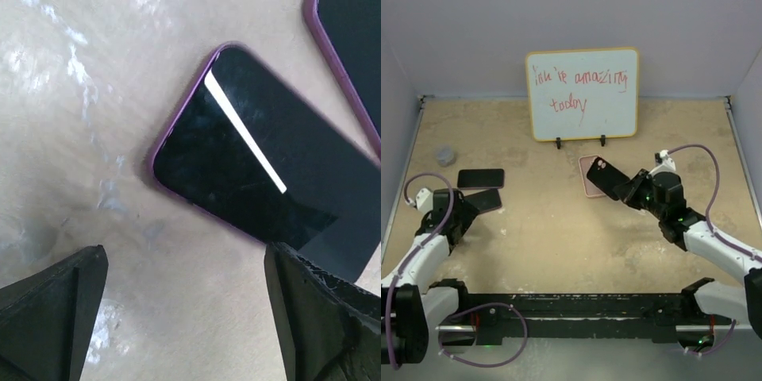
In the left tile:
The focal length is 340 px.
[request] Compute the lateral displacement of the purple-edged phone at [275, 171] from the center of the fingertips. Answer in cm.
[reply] 4.3 to the right
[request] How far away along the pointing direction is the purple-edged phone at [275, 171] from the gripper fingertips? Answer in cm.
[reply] 3.9
